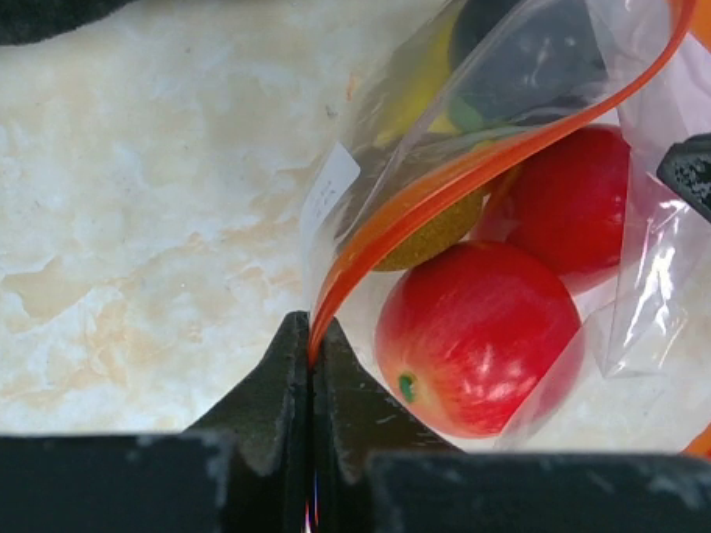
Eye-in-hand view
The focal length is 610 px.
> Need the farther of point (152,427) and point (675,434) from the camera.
Point (675,434) is deeper.
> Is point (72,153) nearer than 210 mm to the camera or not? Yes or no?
No.
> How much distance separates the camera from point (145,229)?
Approximately 309 mm.
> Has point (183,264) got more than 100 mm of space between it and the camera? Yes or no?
Yes.
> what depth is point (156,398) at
Close to 313 mm.
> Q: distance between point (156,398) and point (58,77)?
approx 172 mm
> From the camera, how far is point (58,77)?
295 mm, roughly.
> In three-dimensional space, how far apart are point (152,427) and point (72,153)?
About 148 mm.
